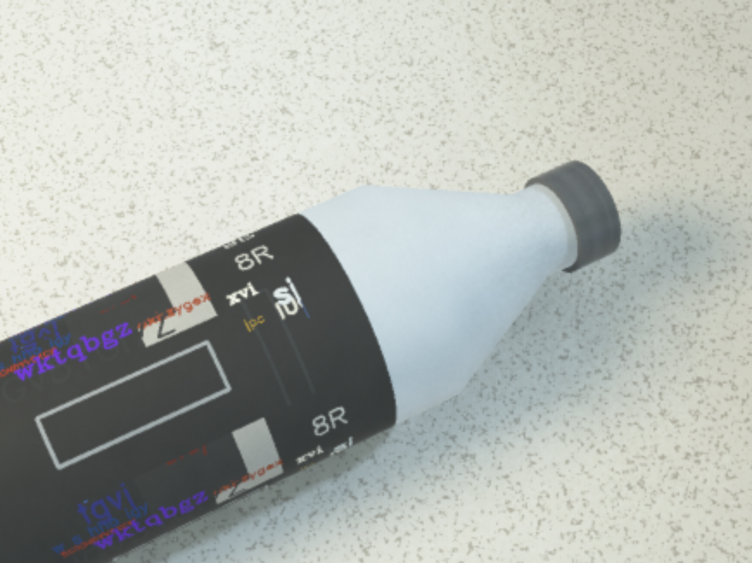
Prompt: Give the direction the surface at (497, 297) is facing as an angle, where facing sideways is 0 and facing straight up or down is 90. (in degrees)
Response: 35

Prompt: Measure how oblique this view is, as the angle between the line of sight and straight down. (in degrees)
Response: 27

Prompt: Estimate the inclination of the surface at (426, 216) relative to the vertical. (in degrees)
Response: 62

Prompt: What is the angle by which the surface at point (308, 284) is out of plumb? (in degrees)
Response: 89

